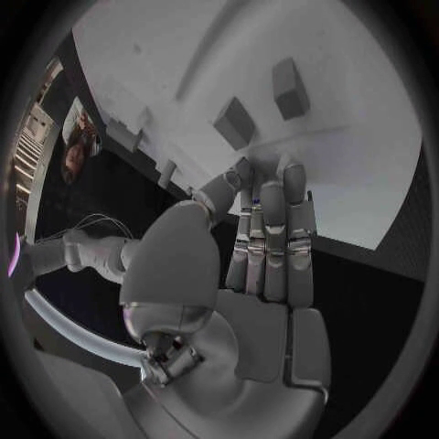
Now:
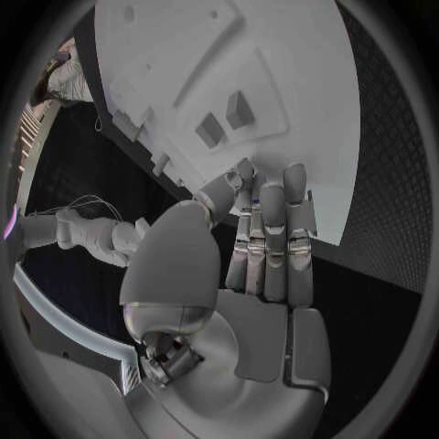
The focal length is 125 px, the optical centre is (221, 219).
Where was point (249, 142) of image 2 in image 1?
[287, 137]
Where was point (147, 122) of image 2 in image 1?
[146, 126]
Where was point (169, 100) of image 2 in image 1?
[170, 90]
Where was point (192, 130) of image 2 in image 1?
[204, 127]
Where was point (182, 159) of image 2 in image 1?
[192, 165]
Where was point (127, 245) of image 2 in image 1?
hidden
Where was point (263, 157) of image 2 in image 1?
[304, 157]
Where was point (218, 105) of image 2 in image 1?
[245, 85]
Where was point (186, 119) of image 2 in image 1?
[194, 114]
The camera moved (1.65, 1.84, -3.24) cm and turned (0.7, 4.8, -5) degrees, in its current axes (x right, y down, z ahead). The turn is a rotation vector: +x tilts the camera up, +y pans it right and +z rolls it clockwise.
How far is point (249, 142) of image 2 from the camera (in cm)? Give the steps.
In image 1: (287, 137)
Lens distortion: too large to triangulate
Depth ≈ 10.8 cm
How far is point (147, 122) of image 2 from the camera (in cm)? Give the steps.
In image 1: (146, 126)
Lens distortion: too large to triangulate
Depth ≈ 17.2 cm
